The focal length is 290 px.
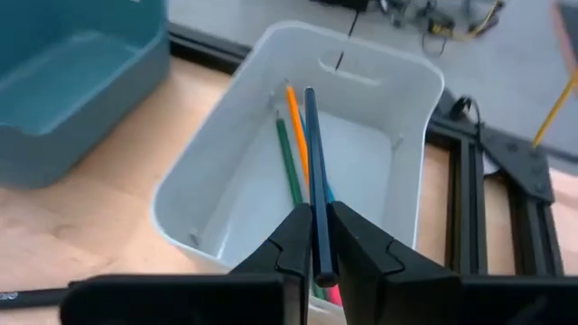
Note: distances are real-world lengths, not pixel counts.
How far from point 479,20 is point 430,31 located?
0.579 metres

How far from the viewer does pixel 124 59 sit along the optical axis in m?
0.299

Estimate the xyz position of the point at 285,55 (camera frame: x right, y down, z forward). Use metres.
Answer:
(-0.004, -0.092, 0.247)

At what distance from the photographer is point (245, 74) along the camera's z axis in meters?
0.202

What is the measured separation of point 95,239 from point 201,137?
0.113 meters

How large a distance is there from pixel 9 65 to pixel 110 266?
22.0cm

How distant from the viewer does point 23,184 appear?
7.90 inches

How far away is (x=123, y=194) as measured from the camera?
8.76 inches

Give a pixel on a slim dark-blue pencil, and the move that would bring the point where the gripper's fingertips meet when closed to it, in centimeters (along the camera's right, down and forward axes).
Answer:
(315,171), offset (0.0, -1.5, 1.2)

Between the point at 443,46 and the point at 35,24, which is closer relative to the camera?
the point at 35,24

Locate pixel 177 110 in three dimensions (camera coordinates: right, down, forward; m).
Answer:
(-0.106, -0.050, 0.273)

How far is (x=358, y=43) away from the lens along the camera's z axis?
232 mm

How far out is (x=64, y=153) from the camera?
0.206 metres

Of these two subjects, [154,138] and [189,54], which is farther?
[189,54]

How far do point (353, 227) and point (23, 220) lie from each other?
23.8cm

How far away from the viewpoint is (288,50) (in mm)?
244

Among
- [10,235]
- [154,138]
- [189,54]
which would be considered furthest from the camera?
[189,54]

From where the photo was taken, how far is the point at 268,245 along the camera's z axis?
71mm
